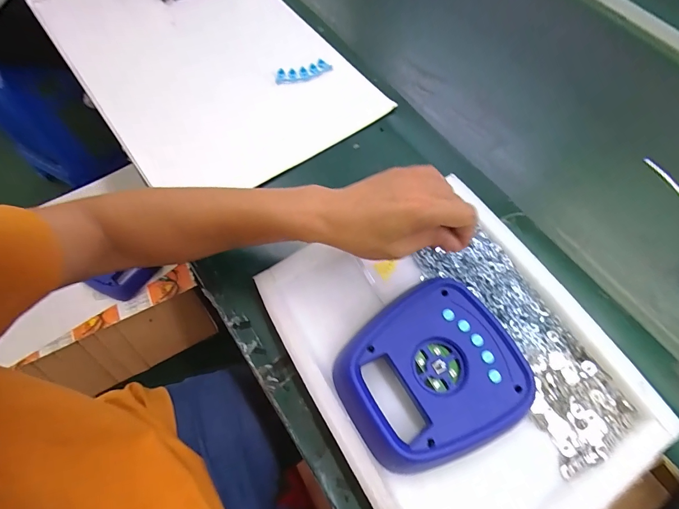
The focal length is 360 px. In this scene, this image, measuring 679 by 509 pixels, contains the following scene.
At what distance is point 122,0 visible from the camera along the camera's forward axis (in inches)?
26.13

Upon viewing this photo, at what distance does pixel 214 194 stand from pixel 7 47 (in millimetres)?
867

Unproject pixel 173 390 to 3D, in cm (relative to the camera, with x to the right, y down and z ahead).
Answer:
(-24.4, 20.1, 52.4)

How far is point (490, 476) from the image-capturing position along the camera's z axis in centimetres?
35.4

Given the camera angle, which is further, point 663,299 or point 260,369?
point 663,299

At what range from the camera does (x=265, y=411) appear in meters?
0.533

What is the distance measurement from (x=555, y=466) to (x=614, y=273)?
26.0cm

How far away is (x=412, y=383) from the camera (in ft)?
1.125

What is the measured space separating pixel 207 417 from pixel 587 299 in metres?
0.543

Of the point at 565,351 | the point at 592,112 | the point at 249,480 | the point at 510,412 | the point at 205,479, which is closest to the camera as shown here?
the point at 510,412

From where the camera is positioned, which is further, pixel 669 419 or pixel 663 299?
pixel 663 299

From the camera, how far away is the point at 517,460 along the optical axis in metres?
0.355

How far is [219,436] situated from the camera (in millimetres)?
516

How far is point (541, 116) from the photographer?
62.3cm

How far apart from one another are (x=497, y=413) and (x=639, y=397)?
0.523 ft

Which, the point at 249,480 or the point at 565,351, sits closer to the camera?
the point at 565,351

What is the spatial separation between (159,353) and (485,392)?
806 mm

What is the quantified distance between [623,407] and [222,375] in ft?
1.644

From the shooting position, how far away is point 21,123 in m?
1.038

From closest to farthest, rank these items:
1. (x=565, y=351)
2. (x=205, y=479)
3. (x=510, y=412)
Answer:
1. (x=510, y=412)
2. (x=565, y=351)
3. (x=205, y=479)

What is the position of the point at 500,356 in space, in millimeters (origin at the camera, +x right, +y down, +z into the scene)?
(159, 101, 352)

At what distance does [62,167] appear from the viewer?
115.7cm

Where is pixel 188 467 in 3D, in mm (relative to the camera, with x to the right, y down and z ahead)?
(-178, 251, 418)
